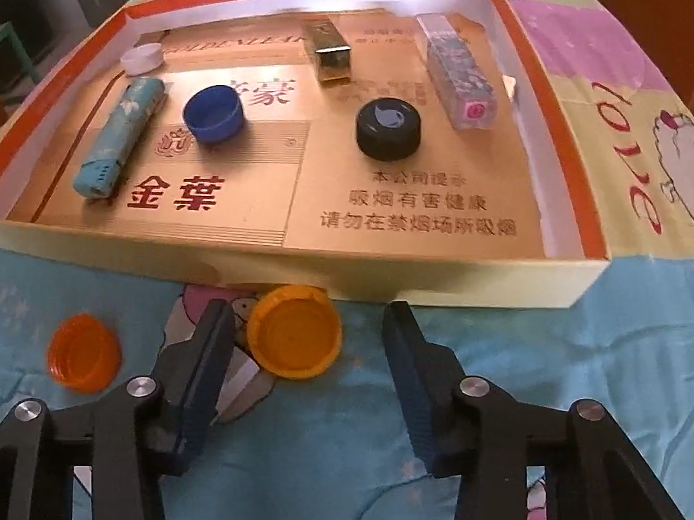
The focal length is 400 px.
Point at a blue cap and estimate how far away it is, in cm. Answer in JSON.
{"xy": [215, 114], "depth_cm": 19.2}
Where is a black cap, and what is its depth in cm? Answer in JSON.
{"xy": [389, 129], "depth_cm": 16.5}
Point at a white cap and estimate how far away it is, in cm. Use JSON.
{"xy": [142, 58], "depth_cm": 24.0}
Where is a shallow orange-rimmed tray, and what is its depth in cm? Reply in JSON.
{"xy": [385, 275], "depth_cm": 11.6}
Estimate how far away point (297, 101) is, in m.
0.201
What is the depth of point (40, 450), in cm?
5.2
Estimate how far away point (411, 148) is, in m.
0.168
